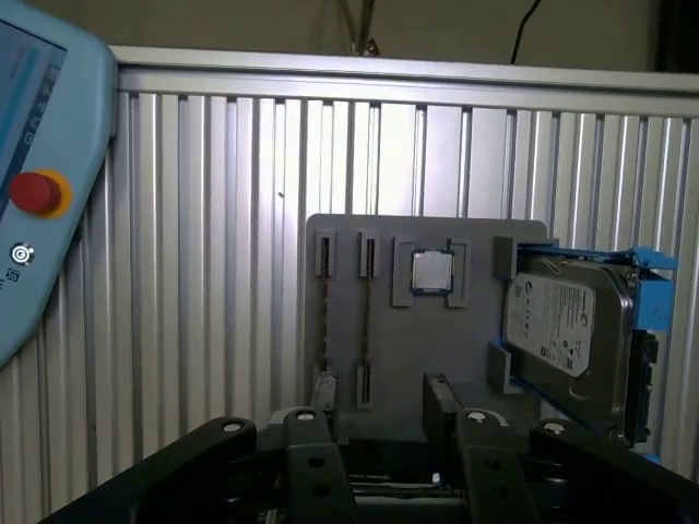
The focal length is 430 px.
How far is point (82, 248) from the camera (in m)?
0.358
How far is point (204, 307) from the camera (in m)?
0.368
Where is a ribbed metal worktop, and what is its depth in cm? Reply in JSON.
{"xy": [198, 274], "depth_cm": 36.6}
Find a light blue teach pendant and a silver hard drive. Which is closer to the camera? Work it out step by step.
Light blue teach pendant: at (44, 164), depth ≈ 31.9 cm
Silver hard drive: at (568, 329), depth ≈ 27.8 cm
Depths: 27.8 < 31.9
Answer: silver hard drive
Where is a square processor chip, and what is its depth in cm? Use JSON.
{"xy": [431, 272], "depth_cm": 35.6}
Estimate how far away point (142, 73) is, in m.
0.346
